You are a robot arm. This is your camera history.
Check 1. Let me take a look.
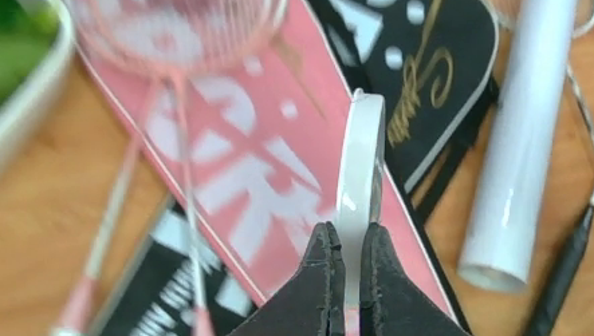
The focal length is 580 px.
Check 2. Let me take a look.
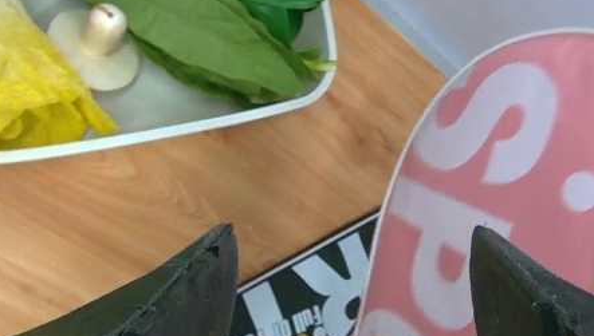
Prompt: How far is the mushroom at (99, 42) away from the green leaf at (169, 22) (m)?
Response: 0.058 metres

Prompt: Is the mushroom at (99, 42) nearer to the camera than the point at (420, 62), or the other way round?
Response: the mushroom at (99, 42)

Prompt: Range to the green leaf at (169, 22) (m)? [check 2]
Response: 0.500 metres

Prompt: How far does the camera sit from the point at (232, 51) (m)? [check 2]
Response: 0.517 metres

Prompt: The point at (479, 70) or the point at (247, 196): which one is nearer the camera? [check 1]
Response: the point at (247, 196)

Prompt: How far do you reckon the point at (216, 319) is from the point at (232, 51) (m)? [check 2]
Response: 0.416 metres

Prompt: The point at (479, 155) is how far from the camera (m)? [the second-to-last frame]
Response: 0.613 metres

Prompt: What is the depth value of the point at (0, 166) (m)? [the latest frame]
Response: 0.495 metres

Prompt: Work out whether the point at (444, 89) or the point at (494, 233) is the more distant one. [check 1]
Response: the point at (444, 89)

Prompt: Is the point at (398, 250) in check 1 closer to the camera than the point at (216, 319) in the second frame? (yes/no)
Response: no

